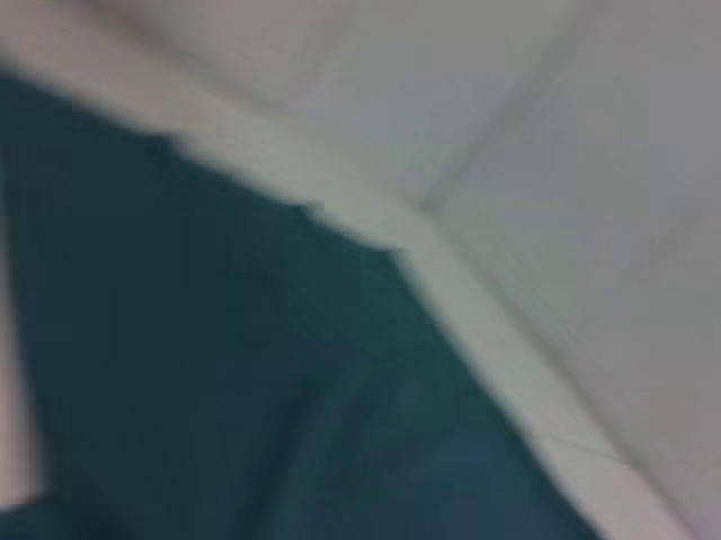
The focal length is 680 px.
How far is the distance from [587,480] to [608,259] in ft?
0.93

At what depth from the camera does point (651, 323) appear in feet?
2.42

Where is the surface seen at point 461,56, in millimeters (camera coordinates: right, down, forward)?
(136, -274, 867)

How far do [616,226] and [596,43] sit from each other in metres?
0.24

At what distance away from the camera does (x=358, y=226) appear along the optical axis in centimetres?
73.8

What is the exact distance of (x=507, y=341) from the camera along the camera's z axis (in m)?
0.76

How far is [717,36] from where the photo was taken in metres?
0.74

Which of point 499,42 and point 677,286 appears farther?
point 499,42

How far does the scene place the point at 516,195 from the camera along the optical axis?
2.906 ft

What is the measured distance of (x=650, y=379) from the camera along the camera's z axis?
2.382ft

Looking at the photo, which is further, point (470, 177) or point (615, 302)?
point (470, 177)

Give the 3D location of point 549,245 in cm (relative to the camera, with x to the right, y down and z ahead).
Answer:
(23.9, -3.4, 83.9)

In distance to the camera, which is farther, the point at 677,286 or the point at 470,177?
the point at 470,177

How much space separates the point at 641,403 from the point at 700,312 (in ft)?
0.36

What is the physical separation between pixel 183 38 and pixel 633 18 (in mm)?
519

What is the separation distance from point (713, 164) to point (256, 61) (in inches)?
19.82

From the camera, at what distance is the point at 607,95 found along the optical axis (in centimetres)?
82.0

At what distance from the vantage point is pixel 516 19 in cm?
86.2

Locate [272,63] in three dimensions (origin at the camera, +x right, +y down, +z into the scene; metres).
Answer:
(-0.092, -0.241, 0.786)

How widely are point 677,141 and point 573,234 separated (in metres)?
0.15

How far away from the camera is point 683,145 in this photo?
746mm
